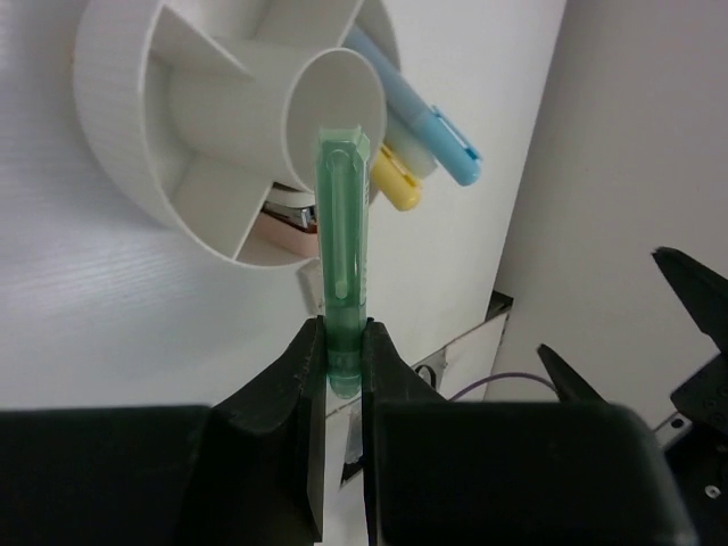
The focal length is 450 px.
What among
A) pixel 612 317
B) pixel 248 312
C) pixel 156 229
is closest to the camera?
pixel 156 229

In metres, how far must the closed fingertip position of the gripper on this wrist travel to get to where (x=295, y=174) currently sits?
0.070

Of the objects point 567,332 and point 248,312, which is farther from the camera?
point 567,332

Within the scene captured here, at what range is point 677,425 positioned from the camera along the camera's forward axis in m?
0.239

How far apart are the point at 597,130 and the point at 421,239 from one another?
35.1 cm

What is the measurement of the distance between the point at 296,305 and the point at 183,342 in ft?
0.332

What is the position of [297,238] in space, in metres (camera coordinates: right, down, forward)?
(-0.037, -0.018, 0.234)

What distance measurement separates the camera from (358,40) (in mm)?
217

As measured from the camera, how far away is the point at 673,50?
1.848 feet

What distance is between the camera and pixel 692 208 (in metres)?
0.589

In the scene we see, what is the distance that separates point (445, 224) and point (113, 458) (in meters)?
0.513

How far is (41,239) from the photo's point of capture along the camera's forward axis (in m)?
0.223

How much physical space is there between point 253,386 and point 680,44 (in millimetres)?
701

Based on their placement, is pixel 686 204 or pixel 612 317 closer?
pixel 686 204

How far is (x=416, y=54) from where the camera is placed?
1.265 feet

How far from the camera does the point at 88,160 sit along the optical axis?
0.742ft

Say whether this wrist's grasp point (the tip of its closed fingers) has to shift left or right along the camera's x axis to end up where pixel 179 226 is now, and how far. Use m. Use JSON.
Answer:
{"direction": "left", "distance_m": 0.070}

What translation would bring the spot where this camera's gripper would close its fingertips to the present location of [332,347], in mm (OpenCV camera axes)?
(-4, 3, -18)

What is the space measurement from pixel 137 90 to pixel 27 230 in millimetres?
120

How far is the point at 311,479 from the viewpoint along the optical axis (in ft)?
0.299

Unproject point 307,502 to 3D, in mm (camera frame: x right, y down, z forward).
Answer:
(-12, 45, 86)

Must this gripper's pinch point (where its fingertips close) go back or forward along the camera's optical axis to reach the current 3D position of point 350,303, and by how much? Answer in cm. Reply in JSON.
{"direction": "back", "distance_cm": 2.5}

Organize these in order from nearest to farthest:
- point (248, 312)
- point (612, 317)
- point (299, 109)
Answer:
point (299, 109) → point (248, 312) → point (612, 317)

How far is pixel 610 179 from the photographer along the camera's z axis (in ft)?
2.115

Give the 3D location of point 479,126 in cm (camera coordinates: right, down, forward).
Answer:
(12.8, -16.9, 51.1)

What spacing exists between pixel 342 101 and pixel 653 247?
23.39 inches

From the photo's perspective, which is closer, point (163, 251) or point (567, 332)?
point (163, 251)
